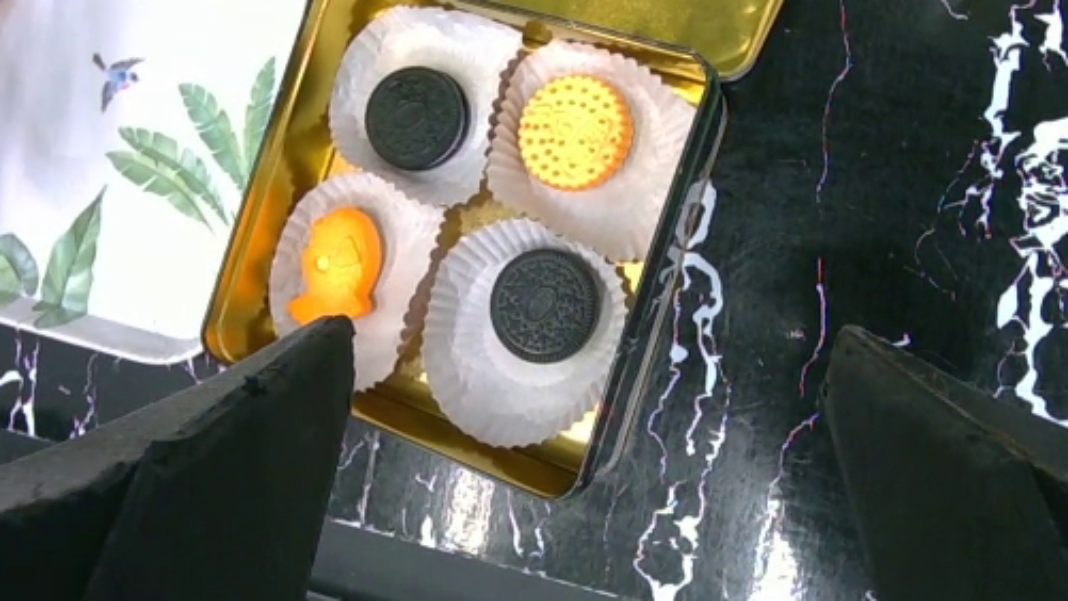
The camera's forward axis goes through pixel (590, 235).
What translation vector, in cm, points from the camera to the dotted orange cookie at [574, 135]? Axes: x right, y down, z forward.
(-0.6, -4.1, 34.0)
